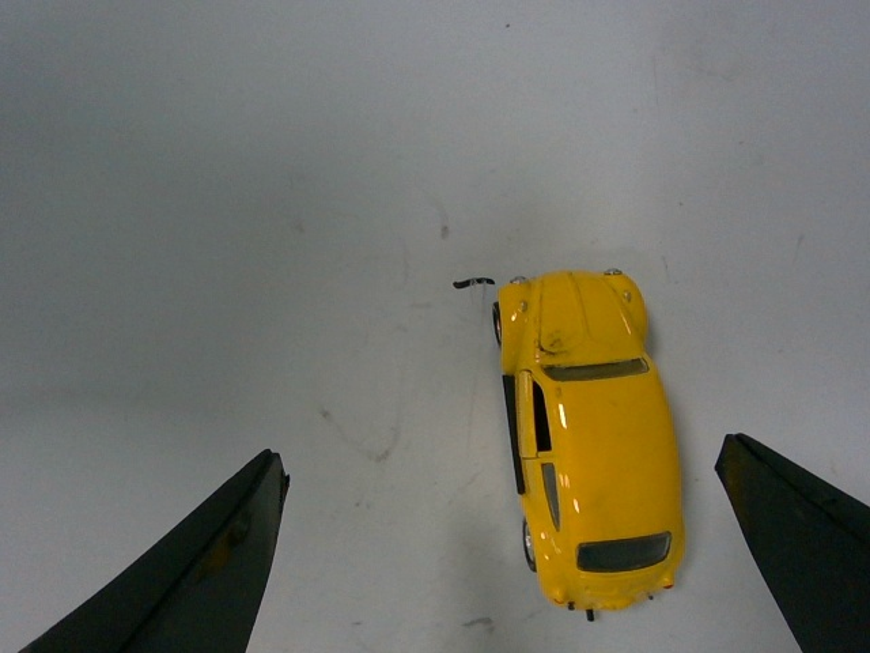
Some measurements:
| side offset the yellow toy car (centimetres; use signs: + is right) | 3.4 |
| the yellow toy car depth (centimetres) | 14.4 |
